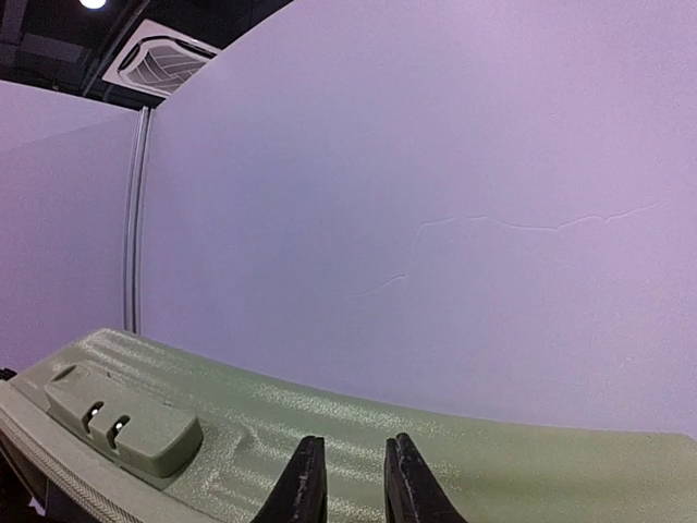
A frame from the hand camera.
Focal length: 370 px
Which is the more faraway one, the spot at 527,218 or the spot at 153,430? Tell me briefly.
Farther: the spot at 527,218

Estimate the distance from the camera to the spot at 445,301. [millimeters] Answer in a sentence.
It's 287 millimeters away.

What is the depth value of the spot at 550,129? [millimeters] Tell me briefly.
Around 234 millimeters.

Camera distance of the spot at 577,181? [millimeters] Answer in a sentence.
That's 224 millimeters.

Which lies at a shorter distance from the camera: the spot at 545,400 or the spot at 153,228? Tell me briefly.
The spot at 545,400, it seems.

